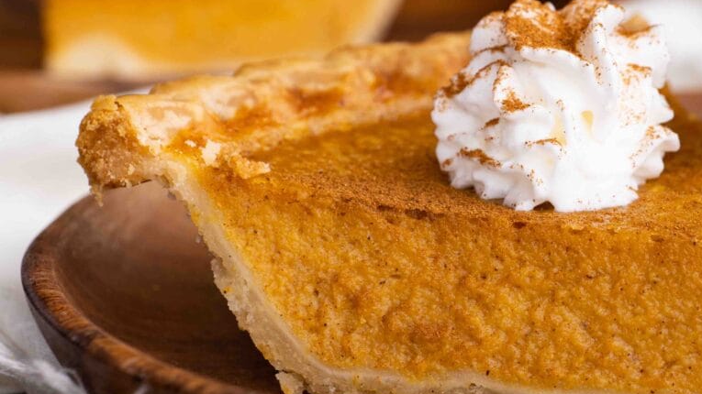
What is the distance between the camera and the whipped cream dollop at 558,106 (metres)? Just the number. 0.322
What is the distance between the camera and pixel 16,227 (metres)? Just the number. 0.367
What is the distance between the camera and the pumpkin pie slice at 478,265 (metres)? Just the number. 0.308
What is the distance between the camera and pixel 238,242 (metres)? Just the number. 0.311
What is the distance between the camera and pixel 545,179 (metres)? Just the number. 0.313
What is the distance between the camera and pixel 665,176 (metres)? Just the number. 0.332
